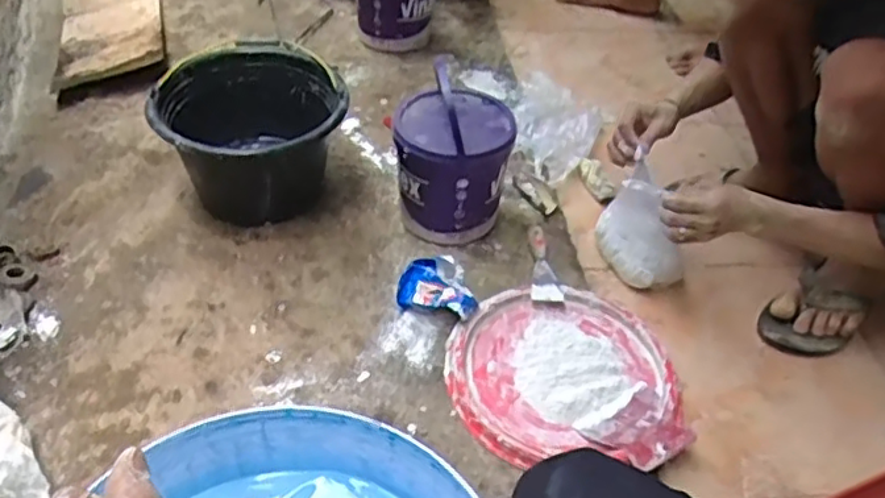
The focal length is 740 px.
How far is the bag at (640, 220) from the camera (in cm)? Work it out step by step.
Edges: (638, 147), (676, 282)
True span ≈ 21.1 cm
Span in pixels = sqrt((676 - 638)^2 + (282 - 147)^2) = 140 px
Depth = focal length * true span / span in pixels = 740 * 21.1 / 140 = 111.5 cm
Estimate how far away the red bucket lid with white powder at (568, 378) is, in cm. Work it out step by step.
Edges: (443, 378), (677, 378)
True span ≈ 31.7 cm
Span in pixels = 677 - 443 = 234 px
Depth = focal length * true span / span in pixels = 740 * 31.7 / 234 = 100.2 cm
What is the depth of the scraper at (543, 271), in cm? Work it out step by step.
Edges: (541, 227), (544, 302)
True span ≈ 11.7 cm
Span in pixels = sqrt((544 - 541)^2 + (302 - 227)^2) = 75 px
Depth = focal length * true span / span in pixels = 740 * 11.7 / 75 = 115.4 cm
